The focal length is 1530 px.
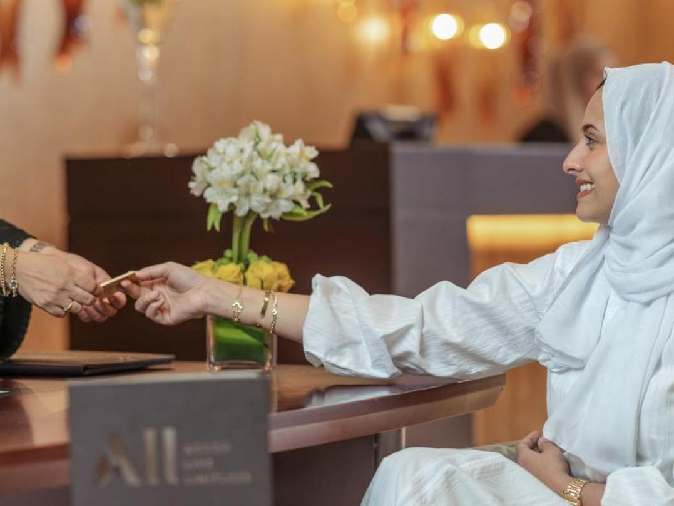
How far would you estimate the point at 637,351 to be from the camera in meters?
2.36

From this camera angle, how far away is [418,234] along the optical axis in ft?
15.2

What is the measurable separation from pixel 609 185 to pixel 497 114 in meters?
6.36

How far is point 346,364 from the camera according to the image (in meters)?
2.59

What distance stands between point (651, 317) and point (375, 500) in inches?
20.1

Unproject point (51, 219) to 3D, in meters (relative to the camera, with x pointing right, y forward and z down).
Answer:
(-1.09, 5.78, -0.13)

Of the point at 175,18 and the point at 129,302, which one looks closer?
the point at 129,302

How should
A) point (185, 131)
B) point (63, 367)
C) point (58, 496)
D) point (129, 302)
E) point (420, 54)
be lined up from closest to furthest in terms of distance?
1. point (58, 496)
2. point (63, 367)
3. point (129, 302)
4. point (185, 131)
5. point (420, 54)

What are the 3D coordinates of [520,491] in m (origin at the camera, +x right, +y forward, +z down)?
(0.27, 2.29, 0.35)

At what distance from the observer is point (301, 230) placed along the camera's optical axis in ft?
14.9

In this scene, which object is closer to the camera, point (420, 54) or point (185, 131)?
point (185, 131)

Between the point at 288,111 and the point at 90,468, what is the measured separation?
567 cm

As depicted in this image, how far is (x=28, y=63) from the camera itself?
18.7 ft

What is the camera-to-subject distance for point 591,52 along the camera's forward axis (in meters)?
6.29

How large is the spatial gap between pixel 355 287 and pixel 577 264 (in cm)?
39

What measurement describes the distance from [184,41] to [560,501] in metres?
4.57

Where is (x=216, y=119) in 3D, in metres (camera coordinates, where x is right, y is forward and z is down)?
(-0.53, 6.78, -0.59)

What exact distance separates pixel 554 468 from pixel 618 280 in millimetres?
310

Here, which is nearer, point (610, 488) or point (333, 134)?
point (610, 488)

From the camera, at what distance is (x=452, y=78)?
838 cm

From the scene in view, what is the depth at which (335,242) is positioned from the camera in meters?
4.56

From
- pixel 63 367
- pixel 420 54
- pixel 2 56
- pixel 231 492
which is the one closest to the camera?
pixel 231 492

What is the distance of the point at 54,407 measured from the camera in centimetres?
218
